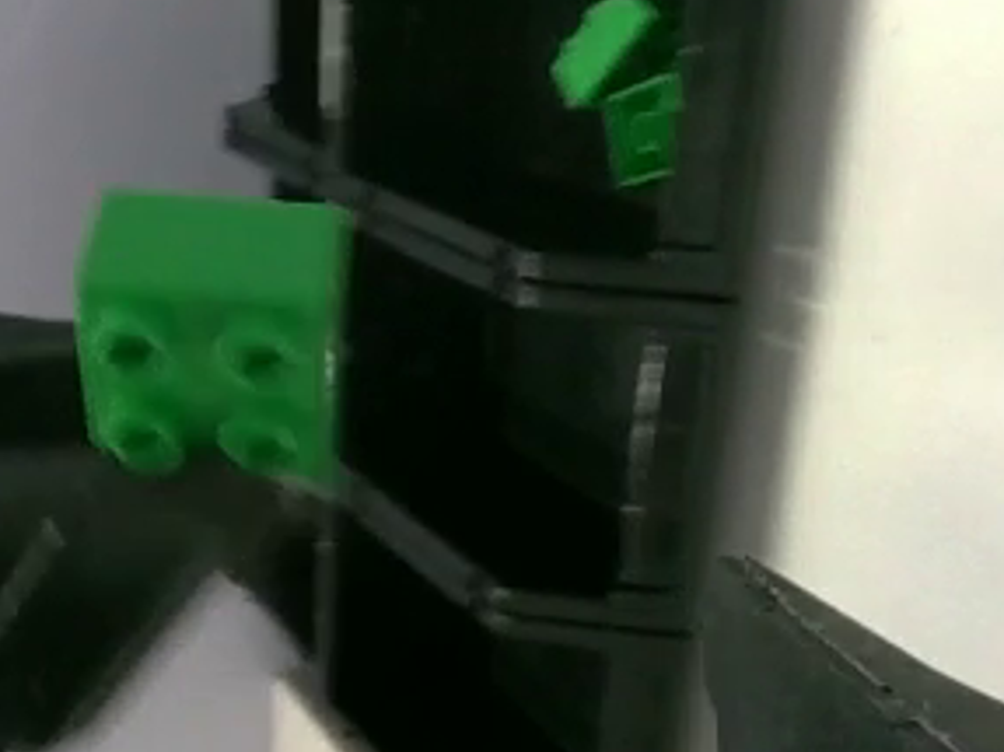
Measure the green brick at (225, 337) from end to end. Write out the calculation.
Physical size ≈ 3.2 cm
Edges: (79, 328), (334, 344)
Size in pixels = sqrt((334 - 79)^2 + (344 - 328)^2) = 256 px
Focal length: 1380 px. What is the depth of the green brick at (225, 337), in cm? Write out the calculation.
Depth = focal length * physical size / size in pixels = 1380 * 3.2 / 256 = 17.2 cm
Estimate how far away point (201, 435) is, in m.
0.181
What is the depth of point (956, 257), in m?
0.384
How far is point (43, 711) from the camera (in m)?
0.228
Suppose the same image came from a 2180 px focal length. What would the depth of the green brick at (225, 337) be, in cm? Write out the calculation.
Depth = focal length * physical size / size in pixels = 2180 * 3.2 / 256 = 27.2 cm
